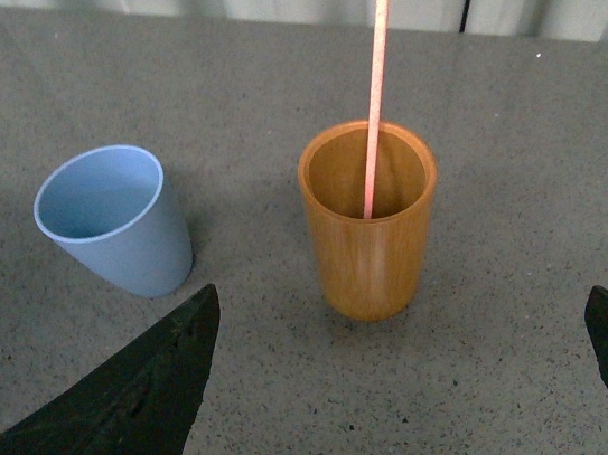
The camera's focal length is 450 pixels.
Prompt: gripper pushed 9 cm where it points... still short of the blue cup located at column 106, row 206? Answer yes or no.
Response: Yes.

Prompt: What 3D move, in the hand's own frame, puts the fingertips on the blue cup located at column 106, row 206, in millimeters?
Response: Left 189 mm, down 95 mm, forward 197 mm.

